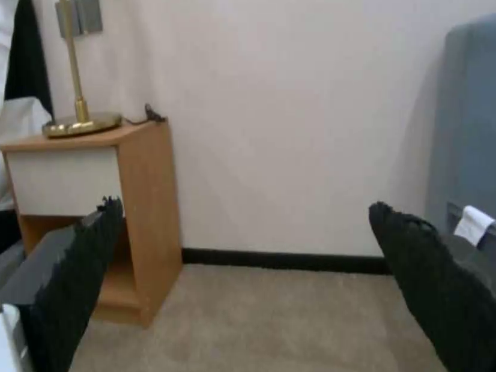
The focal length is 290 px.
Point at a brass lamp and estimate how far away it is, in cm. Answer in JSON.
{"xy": [85, 123], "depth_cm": 83.7}
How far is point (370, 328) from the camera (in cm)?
80.1
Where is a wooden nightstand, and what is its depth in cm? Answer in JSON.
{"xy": [61, 177], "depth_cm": 80.5}
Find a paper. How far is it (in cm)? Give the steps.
Position in the image: (474, 225)
Endpoints: (461, 218), (485, 233)
Span in pixels = sqrt((485 - 461)^2 + (233 - 218)^2) = 28 px
Actual span ≈ 5.1 cm
Distance from the camera = focal length * actual span / span in pixels = 290 * 5.1 / 28 = 52.8 cm
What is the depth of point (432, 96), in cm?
82.3
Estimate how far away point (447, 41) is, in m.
0.764
